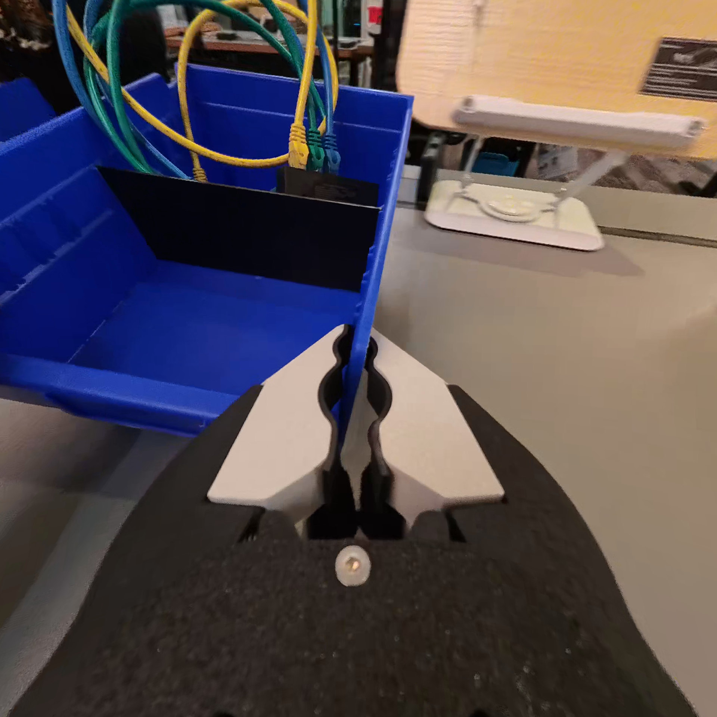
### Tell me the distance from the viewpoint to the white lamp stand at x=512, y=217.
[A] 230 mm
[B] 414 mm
[B] 414 mm

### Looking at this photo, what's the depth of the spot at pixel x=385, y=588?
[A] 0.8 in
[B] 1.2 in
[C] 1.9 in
[C] 1.9 in

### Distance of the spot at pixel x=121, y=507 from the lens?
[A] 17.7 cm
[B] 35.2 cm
[A] 17.7 cm

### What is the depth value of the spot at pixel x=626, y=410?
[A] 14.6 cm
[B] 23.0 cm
[B] 23.0 cm

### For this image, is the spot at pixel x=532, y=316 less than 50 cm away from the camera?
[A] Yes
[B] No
[A] Yes

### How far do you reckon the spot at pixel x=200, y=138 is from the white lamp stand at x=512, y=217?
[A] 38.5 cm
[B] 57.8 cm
[A] 38.5 cm

